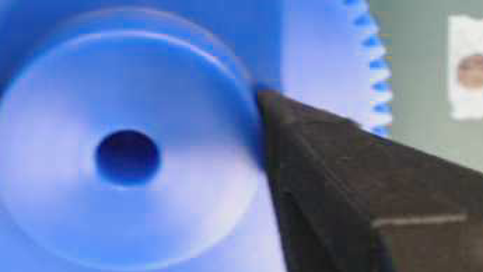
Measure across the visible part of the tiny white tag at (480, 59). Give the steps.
True size ≈ 3.1 cm
Endpoints: (480, 20), (480, 118)
Size in the image = 118 − 20 = 98 px
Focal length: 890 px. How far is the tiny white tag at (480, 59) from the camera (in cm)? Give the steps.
Depth = focal length × true size ÷ size in the image = 890 × 3.1 ÷ 98 = 28.2 cm
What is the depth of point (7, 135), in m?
0.152
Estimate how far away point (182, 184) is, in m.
0.156
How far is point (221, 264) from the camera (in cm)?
17.1
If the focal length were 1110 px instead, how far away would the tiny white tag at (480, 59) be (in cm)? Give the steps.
Depth = focal length × true size ÷ size in the image = 1110 × 3.1 ÷ 98 = 35.1 cm
